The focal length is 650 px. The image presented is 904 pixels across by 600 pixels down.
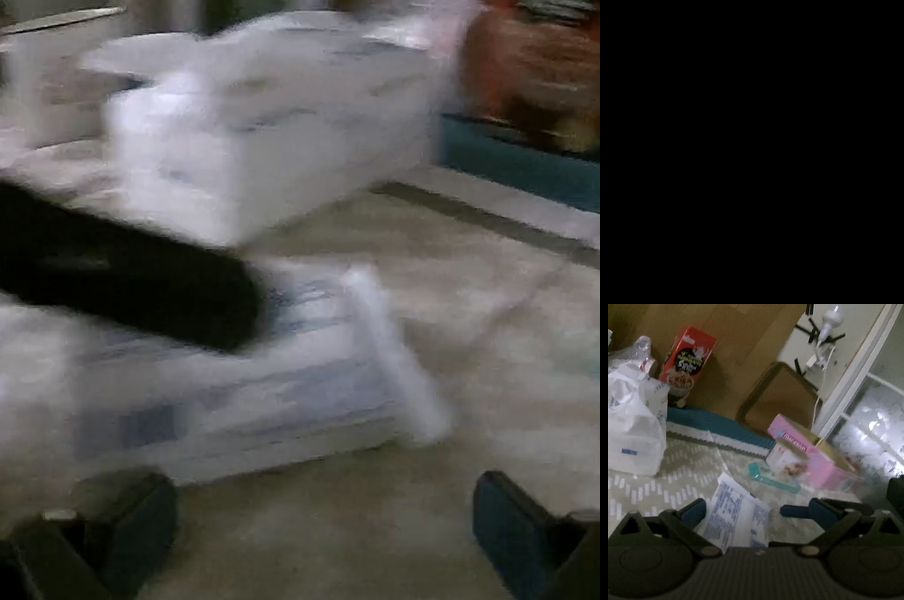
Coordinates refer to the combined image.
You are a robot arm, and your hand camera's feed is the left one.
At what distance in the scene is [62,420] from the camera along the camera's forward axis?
0.610 feet

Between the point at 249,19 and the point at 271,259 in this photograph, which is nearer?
the point at 271,259

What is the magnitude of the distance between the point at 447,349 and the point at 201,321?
0.413 ft

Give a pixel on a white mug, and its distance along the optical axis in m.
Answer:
(50, 67), 0.383 m

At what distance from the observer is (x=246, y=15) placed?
0.549 meters

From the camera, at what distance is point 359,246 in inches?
10.70

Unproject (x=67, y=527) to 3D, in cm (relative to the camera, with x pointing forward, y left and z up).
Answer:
(8.9, 3.5, -3.4)

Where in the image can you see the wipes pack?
(251, 391)

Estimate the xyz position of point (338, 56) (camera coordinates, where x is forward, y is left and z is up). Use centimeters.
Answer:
(30.0, -1.8, 11.7)

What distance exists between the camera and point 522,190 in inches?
12.87

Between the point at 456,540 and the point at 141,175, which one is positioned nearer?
the point at 456,540

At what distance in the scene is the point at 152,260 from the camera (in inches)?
3.78

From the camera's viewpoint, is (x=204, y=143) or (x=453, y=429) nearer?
(x=453, y=429)

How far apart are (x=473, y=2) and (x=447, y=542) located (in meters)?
0.429

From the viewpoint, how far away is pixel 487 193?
0.321m

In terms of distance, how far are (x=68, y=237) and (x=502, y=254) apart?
209 mm

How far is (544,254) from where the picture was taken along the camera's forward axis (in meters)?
0.264

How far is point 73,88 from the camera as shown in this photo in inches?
15.54

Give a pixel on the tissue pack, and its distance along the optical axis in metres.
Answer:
[269, 119], 0.267 metres

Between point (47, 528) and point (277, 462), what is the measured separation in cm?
8.6
